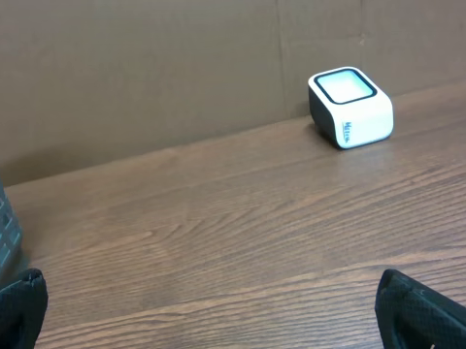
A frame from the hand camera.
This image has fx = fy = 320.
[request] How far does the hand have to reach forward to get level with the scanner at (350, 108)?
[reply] 15.1 in forward.
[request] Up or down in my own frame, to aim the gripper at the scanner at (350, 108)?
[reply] It's down in the gripper's frame.
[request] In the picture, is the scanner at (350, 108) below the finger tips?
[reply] No.
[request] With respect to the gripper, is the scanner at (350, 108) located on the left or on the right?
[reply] I'm going with right.
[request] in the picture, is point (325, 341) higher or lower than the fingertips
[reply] In the picture, point (325, 341) appears lower than the fingertips.
